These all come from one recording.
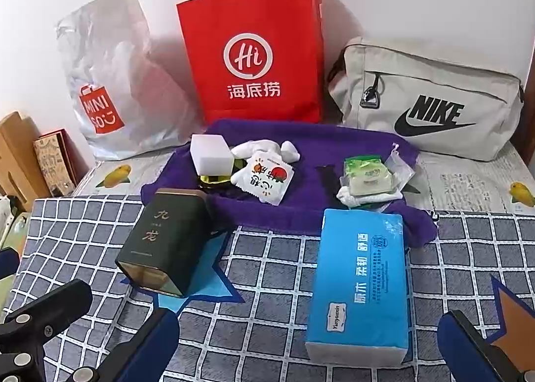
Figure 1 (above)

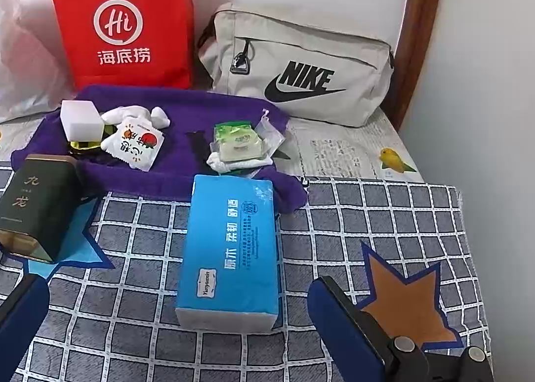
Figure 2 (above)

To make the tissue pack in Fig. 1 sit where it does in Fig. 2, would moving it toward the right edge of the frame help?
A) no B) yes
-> A)
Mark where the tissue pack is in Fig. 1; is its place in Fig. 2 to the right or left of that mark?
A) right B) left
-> B)
